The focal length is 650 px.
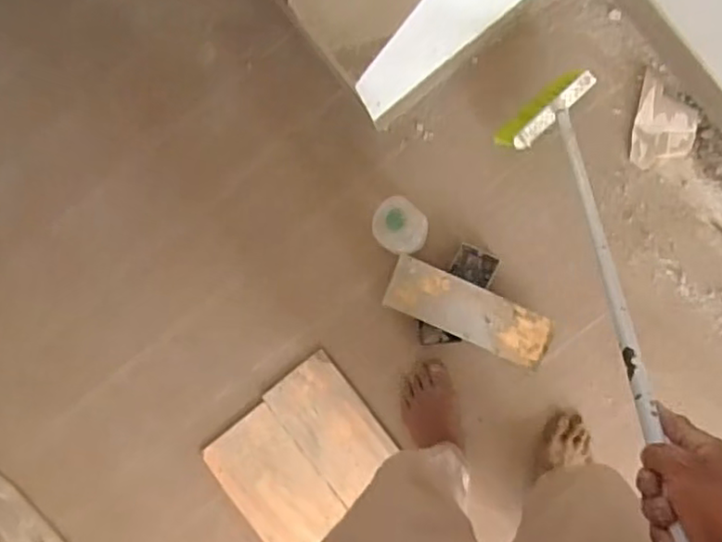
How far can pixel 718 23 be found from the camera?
0.888m

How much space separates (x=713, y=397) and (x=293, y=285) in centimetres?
73.2

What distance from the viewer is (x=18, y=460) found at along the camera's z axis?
1.281 m

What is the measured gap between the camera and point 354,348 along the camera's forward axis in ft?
3.820

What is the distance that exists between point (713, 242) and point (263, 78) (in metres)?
0.810

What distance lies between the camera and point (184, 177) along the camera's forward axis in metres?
1.207

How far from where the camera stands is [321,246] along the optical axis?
1.152 metres

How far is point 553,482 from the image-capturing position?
72.3 centimetres

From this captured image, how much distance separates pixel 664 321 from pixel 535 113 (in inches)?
16.26

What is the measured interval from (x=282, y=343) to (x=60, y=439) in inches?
19.75

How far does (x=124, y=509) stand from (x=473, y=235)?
0.821 m

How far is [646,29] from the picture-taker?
1.075 m

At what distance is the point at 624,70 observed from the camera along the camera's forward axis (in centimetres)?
110.0

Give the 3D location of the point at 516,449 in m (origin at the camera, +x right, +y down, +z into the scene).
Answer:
(0.272, 0.312, 1.141)

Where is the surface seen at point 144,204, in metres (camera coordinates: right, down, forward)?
(-0.409, -0.125, 1.233)

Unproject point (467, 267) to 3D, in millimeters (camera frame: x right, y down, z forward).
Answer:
(183, -6, 1124)

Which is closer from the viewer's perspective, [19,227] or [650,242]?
[650,242]

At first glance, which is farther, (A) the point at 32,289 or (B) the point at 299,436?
(A) the point at 32,289

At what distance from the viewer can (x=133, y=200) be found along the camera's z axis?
124.4 cm

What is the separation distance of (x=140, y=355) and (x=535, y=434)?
74.4cm

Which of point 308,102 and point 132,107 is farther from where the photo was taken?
point 132,107
